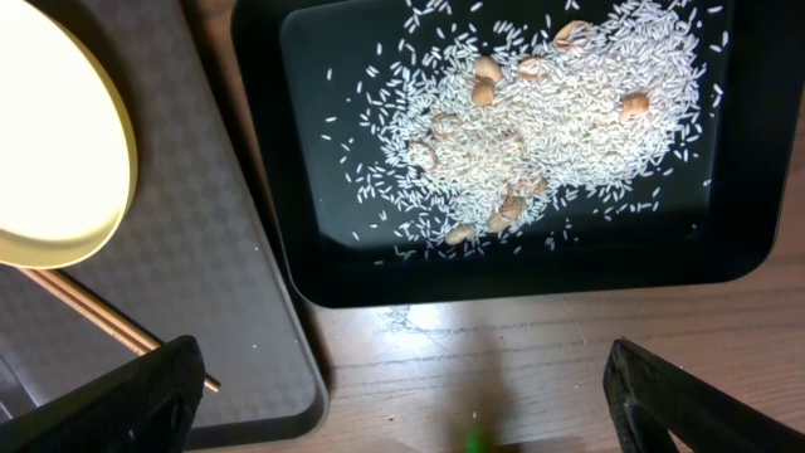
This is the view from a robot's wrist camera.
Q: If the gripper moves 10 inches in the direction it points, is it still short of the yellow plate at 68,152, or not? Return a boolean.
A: false
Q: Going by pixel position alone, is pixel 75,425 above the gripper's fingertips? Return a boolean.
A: false
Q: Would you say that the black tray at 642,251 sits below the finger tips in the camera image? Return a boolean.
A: false
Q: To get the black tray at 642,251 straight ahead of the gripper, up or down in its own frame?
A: down
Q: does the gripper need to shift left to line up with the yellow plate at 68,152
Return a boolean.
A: true
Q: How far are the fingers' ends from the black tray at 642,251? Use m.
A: 0.229 metres
